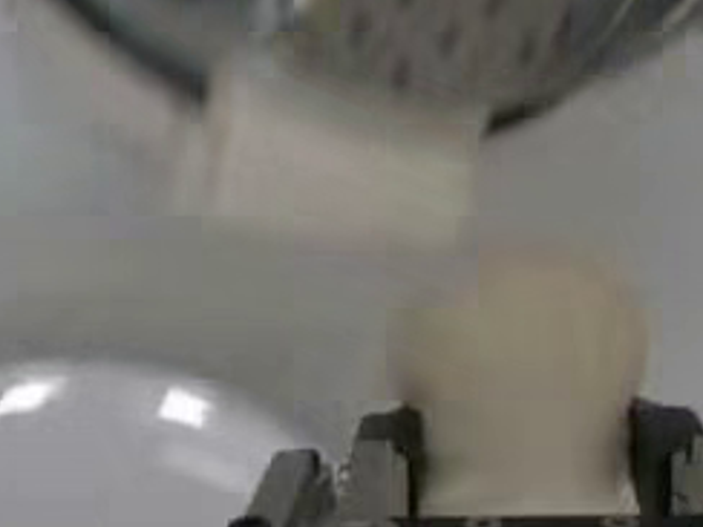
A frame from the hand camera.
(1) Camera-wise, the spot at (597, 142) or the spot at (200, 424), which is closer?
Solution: the spot at (200, 424)
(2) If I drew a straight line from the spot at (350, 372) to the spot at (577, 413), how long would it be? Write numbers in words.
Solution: twenty-seven centimetres
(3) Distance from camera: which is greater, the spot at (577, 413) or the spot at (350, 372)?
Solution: the spot at (350, 372)
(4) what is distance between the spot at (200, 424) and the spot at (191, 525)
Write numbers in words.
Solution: four centimetres
